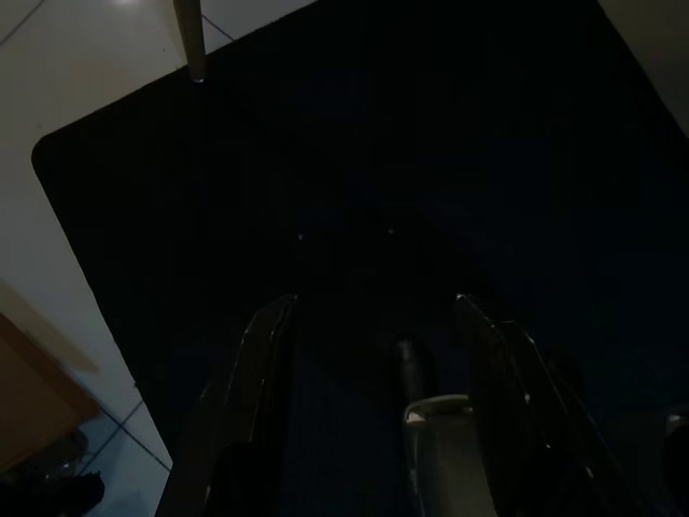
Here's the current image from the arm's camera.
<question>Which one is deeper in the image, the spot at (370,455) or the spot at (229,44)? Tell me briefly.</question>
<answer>The spot at (229,44).</answer>
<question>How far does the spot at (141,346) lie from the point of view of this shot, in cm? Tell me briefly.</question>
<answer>Somewhere near 65.6 centimeters.</answer>
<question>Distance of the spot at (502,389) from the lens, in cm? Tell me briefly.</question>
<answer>Approximately 8.0 centimeters.</answer>
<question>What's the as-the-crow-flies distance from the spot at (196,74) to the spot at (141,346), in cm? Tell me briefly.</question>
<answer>About 44.7 centimeters.</answer>
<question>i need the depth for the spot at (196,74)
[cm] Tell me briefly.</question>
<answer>The camera is 71.0 centimeters from the spot at (196,74).</answer>
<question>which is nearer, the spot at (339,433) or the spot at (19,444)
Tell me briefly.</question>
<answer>Should be the spot at (19,444).</answer>
